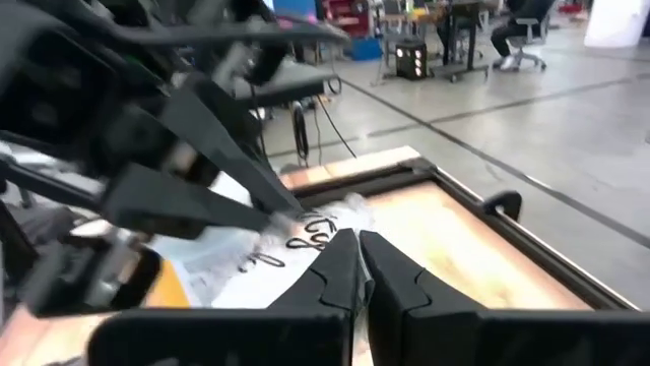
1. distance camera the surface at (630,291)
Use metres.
1.393 metres
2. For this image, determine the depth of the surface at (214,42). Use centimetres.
14.6 centimetres
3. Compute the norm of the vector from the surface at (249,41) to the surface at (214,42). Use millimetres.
20 millimetres
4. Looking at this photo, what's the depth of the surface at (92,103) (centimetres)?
14.4 centimetres
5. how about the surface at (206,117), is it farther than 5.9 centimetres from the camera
yes
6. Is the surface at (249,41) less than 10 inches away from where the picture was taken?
yes
